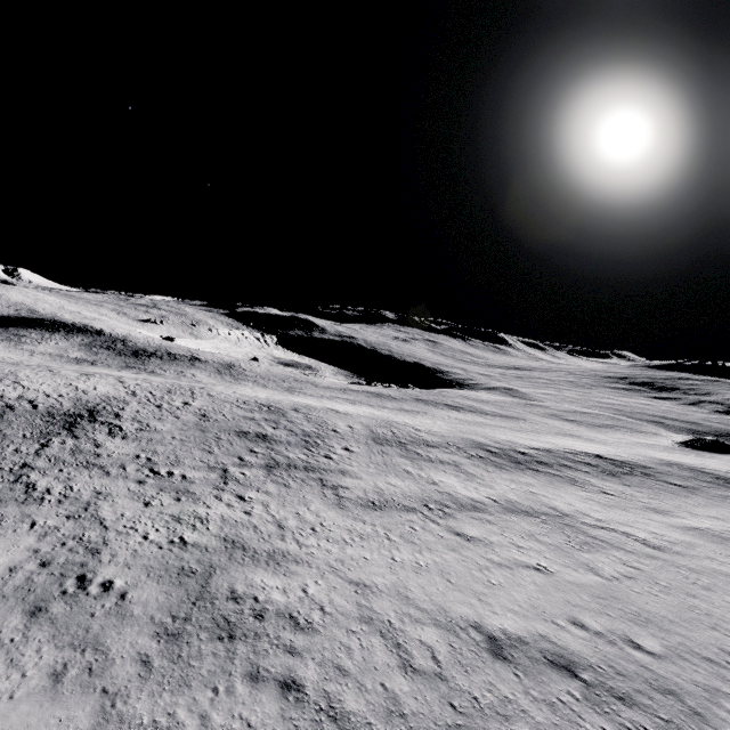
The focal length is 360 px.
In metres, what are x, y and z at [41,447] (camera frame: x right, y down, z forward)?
(-22.44, 5.74, 25.33)

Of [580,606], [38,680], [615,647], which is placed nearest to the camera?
[38,680]

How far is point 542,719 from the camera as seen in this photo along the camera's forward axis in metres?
9.24

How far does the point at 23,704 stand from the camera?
28.7 feet

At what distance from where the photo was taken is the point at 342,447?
3422 cm

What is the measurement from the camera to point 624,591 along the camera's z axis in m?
15.5

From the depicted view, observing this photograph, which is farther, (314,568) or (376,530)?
(376,530)

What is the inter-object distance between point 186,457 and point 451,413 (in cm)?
5408

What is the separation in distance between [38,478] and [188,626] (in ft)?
54.4

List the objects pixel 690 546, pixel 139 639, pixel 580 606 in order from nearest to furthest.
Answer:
pixel 139 639 → pixel 580 606 → pixel 690 546

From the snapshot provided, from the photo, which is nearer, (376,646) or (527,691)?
(527,691)

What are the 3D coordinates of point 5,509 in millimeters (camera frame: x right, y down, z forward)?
(-17624, 7066, 17875)

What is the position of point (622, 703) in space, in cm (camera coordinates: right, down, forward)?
(696, 916, 988)

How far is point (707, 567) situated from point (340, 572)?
61.8ft

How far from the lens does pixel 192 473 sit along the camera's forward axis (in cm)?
2439

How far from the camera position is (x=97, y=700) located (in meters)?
8.94

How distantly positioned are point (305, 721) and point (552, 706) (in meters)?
6.46

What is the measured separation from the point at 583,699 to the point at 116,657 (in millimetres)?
12934

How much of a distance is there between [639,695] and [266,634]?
35.6 ft

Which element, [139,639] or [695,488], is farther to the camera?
[695,488]

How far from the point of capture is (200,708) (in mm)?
8898

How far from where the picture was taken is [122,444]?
27.8 metres

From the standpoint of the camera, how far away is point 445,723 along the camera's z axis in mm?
8938
